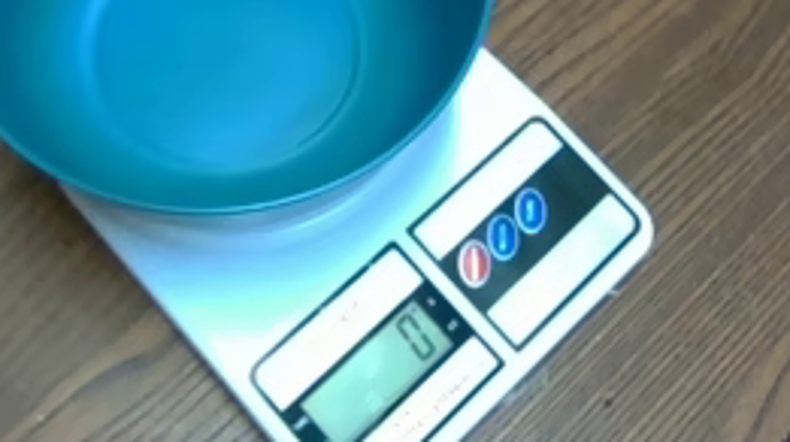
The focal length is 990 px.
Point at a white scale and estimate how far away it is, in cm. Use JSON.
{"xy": [376, 301], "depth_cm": 33.3}
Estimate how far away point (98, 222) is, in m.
0.340
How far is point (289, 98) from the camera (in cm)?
34.8
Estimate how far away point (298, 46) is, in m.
0.355
